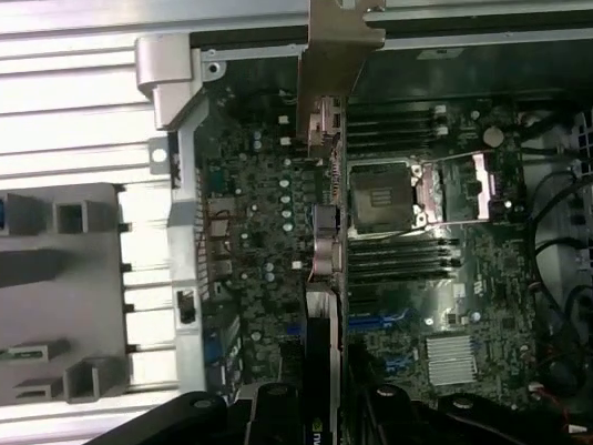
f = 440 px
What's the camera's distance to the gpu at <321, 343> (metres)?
About 0.135m

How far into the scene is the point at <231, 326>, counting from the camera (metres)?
About 0.347m

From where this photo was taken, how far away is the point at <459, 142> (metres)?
About 0.420m

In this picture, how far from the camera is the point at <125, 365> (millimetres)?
About 426mm

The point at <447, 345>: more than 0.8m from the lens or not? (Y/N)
N

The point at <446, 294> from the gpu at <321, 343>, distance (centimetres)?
About 31.3cm

